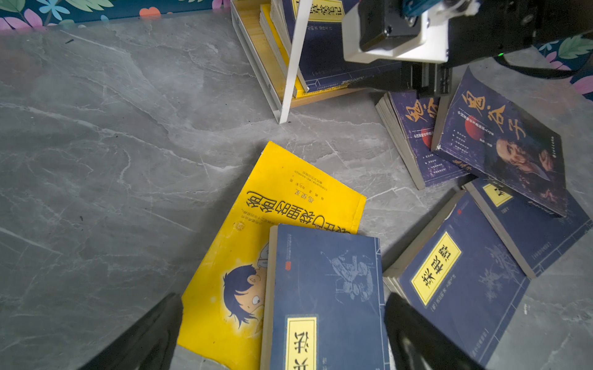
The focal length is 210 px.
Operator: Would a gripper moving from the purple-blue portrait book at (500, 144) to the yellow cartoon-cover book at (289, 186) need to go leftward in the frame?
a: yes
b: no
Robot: a
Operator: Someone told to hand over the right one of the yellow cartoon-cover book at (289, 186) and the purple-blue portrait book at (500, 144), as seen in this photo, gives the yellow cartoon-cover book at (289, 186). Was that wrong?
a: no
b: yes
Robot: b
